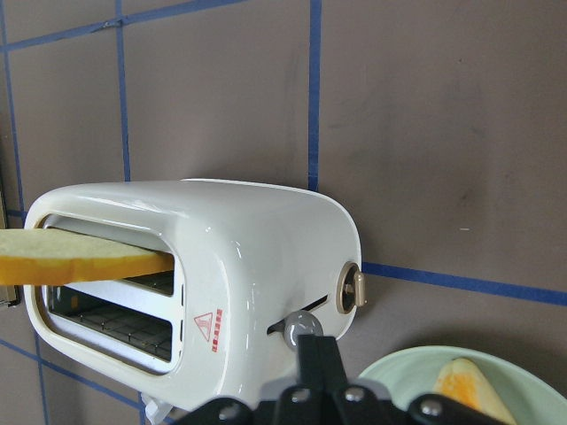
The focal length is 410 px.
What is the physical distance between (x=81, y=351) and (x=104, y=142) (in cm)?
29.3

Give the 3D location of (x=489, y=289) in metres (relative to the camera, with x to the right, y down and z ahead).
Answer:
(0.150, 0.059, 0.306)

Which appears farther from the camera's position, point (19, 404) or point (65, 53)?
point (19, 404)

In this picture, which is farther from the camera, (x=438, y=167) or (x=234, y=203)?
(x=438, y=167)

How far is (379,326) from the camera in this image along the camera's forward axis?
35.5cm

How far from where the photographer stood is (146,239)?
0.252 metres

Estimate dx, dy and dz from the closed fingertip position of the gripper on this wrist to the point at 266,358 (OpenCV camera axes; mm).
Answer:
(-23, 22, 67)

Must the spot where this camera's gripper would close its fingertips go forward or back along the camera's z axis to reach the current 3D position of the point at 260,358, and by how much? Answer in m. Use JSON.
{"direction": "forward", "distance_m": 0.063}

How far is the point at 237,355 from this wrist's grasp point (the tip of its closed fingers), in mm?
71

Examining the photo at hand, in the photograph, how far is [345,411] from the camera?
106 millimetres

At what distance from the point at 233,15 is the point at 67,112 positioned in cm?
27.9

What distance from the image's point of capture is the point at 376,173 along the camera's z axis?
13.28 inches

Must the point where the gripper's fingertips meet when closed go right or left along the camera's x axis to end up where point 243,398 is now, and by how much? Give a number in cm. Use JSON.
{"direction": "left", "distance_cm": 3.6}

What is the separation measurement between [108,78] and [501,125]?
0.421 metres

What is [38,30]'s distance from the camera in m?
0.536

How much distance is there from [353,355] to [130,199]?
9.43 inches

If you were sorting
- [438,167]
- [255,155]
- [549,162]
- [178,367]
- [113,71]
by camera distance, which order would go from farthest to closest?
1. [113,71]
2. [255,155]
3. [438,167]
4. [549,162]
5. [178,367]

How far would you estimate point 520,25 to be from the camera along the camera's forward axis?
0.273 m

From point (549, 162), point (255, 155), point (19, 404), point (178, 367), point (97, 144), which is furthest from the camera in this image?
point (19, 404)

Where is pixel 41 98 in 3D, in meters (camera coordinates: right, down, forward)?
(-0.335, -0.151, 0.552)

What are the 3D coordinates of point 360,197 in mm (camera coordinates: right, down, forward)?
(61, -11, 347)

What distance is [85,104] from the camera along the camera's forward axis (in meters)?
0.507

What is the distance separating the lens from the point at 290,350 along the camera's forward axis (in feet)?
0.797

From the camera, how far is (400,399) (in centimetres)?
35.1

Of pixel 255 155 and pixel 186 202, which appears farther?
pixel 255 155

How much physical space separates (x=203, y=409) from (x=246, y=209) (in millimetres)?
150

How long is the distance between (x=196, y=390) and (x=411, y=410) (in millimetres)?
165
